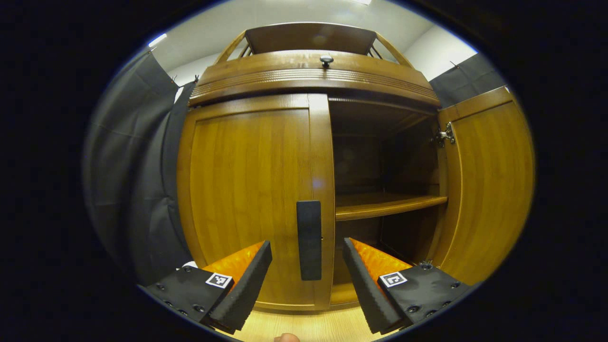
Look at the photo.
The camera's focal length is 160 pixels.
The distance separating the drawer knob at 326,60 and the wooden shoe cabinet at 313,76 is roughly 2.0 in.
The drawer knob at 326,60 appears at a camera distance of 7.9 in.
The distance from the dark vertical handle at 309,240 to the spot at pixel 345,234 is 17.2 in.
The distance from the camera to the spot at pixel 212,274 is 2.5 in.
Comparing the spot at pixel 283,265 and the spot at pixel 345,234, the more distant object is the spot at pixel 345,234.
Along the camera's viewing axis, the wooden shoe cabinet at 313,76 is 8.3 in out.
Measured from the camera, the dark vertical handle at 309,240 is 7.4 in away.
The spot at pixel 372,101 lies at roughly 9.2 in from the camera.
